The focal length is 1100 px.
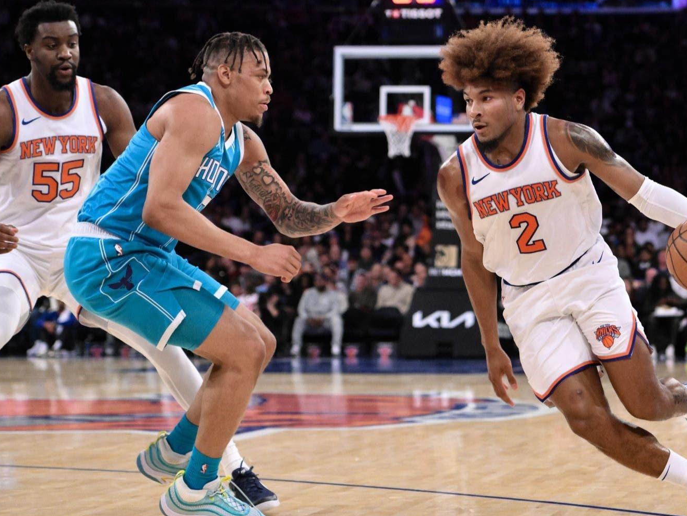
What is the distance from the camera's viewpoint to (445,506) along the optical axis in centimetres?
480

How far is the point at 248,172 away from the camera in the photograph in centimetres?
494

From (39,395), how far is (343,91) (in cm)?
615

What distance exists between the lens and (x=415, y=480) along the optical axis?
5.51 m

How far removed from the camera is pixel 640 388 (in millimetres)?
4361

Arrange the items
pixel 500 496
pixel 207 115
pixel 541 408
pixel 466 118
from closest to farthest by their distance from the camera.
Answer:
pixel 207 115 < pixel 500 496 < pixel 541 408 < pixel 466 118

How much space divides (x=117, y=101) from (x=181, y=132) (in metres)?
1.42

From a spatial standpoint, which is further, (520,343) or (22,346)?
(22,346)

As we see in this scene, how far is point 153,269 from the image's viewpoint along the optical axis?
14.2 ft

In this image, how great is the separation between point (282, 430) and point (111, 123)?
2.97 metres

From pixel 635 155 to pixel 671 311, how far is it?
25.9 feet

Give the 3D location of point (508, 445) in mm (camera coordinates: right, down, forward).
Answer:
(1025, 1162, 6785)

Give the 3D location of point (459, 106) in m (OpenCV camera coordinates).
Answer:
(1.55, -2.02, 14.62)

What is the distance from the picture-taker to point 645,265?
15510mm

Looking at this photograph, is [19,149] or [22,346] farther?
[22,346]

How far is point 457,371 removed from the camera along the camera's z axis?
13.1 m

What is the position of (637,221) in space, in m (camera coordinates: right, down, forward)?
(4.84, -0.60, 17.95)

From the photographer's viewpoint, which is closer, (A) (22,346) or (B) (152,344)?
(B) (152,344)

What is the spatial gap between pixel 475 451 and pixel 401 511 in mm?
1865

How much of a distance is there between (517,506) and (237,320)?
59.9 inches

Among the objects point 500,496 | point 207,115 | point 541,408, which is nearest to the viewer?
point 207,115

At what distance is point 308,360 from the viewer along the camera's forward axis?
50.6 feet

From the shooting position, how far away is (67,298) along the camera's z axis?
5.29 meters
